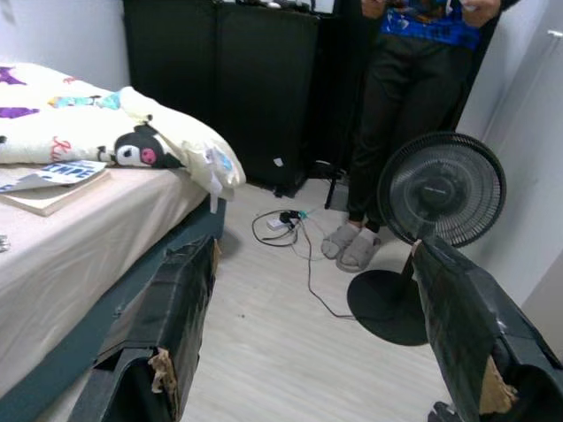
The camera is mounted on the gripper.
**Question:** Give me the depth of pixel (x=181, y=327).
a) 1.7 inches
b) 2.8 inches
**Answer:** b

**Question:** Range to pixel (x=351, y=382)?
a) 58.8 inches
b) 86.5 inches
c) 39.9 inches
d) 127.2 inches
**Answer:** c

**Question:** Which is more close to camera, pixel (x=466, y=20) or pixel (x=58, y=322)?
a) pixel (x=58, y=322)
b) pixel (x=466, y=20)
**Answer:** a

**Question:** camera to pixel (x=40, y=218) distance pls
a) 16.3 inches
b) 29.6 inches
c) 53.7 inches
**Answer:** b

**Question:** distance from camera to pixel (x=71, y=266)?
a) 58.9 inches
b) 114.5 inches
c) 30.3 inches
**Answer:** c

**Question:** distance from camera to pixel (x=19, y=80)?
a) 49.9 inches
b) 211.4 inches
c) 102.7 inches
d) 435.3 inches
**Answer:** a

